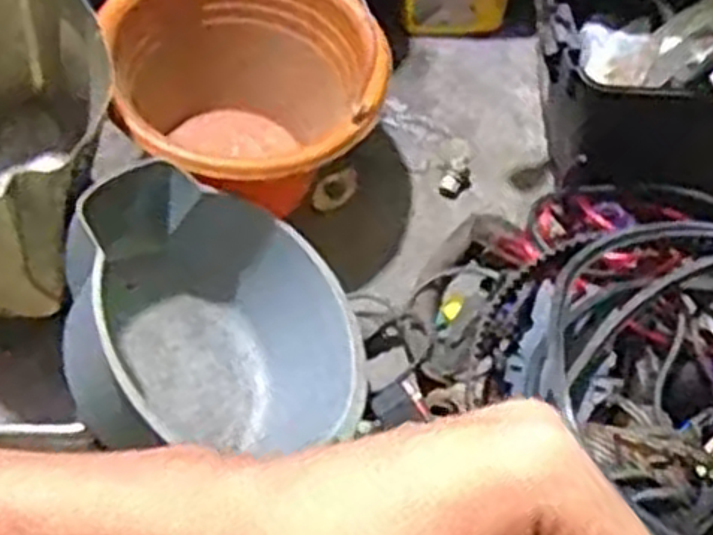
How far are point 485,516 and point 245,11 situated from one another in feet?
2.549

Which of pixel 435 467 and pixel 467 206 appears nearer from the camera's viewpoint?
pixel 435 467

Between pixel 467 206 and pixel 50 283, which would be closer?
pixel 50 283

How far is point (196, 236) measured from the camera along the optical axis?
0.843 metres

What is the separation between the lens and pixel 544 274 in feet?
2.642

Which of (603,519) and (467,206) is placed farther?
(467,206)

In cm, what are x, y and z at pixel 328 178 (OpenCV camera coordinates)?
(-2.9, -8.7, 100.8)

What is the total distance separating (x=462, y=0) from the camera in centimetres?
109.9

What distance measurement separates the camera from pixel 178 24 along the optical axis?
3.049 feet

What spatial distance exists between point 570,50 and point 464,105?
233mm

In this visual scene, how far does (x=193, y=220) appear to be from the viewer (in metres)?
0.832

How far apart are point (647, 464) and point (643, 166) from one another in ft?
1.177

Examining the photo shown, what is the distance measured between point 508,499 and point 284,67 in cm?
81.8

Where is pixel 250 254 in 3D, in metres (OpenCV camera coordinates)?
(-0.090, -0.011, 0.862)

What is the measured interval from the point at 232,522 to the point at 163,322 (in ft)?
1.946

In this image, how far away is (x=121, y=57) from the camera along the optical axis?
0.930 meters

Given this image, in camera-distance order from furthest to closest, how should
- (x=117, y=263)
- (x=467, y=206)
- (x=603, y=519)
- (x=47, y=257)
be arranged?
(x=467, y=206)
(x=117, y=263)
(x=47, y=257)
(x=603, y=519)

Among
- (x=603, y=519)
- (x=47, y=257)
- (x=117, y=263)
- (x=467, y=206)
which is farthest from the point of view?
(x=467, y=206)

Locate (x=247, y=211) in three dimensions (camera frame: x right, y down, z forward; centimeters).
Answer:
(-8.9, -4.6, 83.6)

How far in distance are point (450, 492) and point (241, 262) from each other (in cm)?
63.6

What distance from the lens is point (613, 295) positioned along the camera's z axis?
793mm

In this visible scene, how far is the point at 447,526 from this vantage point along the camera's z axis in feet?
0.779

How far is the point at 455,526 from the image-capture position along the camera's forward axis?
9.33 inches
